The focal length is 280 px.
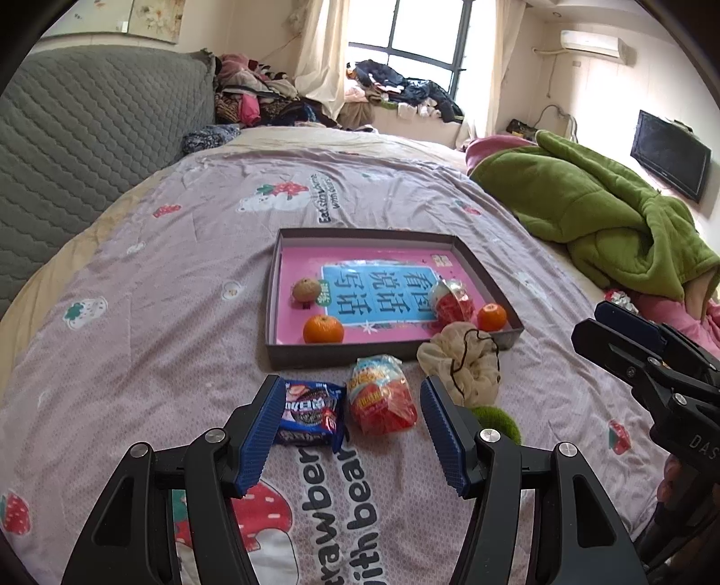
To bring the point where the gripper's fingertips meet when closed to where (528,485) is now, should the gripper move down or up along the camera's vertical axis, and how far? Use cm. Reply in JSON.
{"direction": "down", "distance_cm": 2.0}

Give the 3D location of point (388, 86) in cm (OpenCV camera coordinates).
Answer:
(33.6, -230.9, 219.3)

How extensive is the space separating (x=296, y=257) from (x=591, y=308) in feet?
1.845

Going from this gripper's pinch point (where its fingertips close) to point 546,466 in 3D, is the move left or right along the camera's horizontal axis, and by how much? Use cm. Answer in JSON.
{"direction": "right", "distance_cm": 5.9}

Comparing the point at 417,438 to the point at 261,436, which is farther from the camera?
the point at 417,438

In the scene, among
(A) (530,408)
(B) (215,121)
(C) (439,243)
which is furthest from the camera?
(B) (215,121)

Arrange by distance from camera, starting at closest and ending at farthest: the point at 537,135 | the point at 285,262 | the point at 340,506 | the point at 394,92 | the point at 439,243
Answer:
the point at 340,506 → the point at 285,262 → the point at 439,243 → the point at 537,135 → the point at 394,92

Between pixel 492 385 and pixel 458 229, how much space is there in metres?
0.410

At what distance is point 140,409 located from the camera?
192 mm

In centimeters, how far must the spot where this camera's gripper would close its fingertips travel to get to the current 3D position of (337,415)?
10.3

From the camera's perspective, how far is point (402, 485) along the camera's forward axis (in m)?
0.185

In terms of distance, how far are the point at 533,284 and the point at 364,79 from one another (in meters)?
2.751

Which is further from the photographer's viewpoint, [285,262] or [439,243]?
[439,243]

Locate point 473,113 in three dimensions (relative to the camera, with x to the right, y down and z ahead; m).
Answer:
(1.282, -2.124, 2.272)

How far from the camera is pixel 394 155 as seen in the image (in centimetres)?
103.4

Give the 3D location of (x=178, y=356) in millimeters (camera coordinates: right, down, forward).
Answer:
(-184, 50, 244)

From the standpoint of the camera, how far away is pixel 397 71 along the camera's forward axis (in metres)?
2.333

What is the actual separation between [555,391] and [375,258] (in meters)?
0.320

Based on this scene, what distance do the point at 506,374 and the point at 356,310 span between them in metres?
0.196

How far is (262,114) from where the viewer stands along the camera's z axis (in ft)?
4.673

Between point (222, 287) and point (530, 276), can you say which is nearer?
point (222, 287)

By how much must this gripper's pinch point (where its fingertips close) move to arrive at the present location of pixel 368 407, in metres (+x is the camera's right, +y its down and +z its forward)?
(0.010, 0.038, 0.068)

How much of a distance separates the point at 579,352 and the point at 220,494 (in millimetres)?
159

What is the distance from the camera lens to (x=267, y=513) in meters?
0.158

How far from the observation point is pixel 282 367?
26.5 cm

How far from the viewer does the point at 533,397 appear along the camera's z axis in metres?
0.258

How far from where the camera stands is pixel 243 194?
53.5cm
